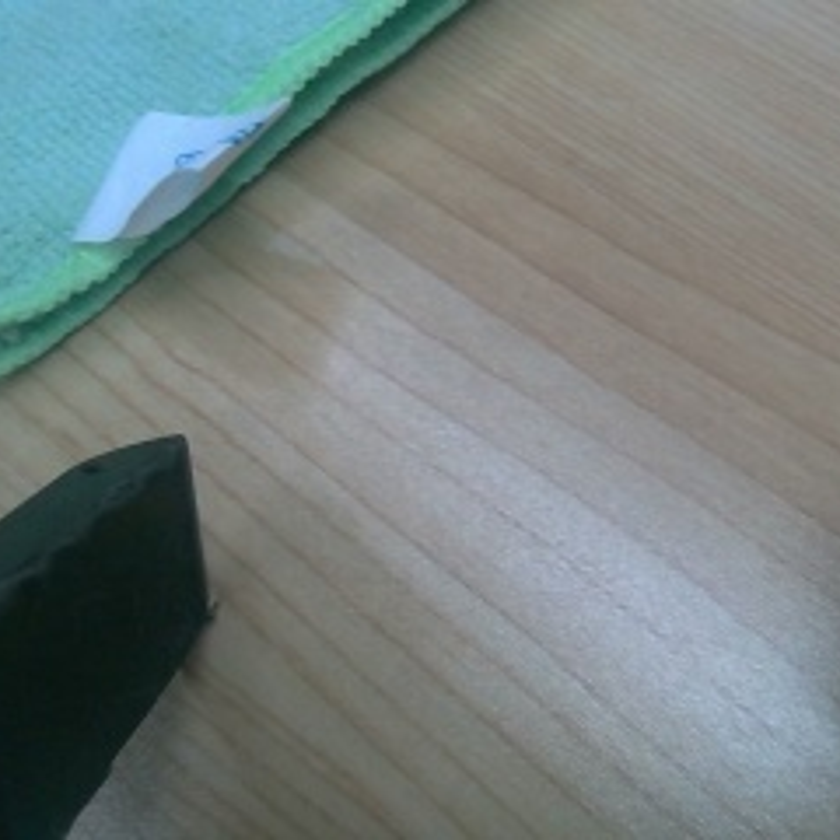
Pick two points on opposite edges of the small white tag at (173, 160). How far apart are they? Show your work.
True size: about 1.4 cm
Endpoints: (138, 125), (202, 190)
Size in pixels = sqrt((202 - 138)^2 + (190 - 125)^2) = 91 px
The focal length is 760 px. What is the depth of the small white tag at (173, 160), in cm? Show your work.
Distance from the camera = focal length * true size / size in pixels = 760 * 1.4 / 91 = 11.7 cm
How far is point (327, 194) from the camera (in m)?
0.126
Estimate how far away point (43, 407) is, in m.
0.109
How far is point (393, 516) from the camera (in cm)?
10.2
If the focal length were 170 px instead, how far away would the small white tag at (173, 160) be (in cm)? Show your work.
Distance from the camera = focal length * true size / size in pixels = 170 * 1.4 / 91 = 2.6 cm
